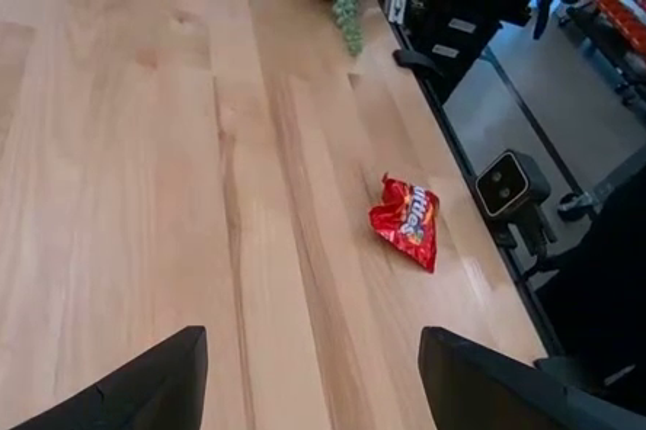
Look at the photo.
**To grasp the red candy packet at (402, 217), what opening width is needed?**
5.4 cm

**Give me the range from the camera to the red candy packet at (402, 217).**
35.5 cm

